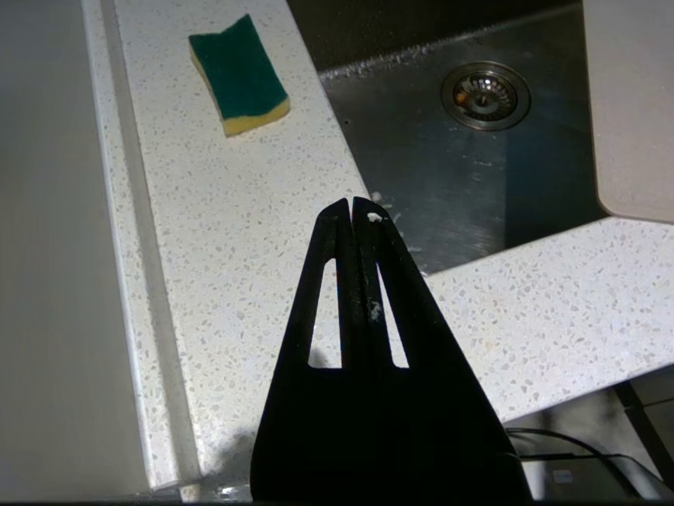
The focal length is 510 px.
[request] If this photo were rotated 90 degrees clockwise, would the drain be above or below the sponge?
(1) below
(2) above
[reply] 1
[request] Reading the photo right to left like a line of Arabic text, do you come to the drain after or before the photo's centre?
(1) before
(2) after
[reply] 1
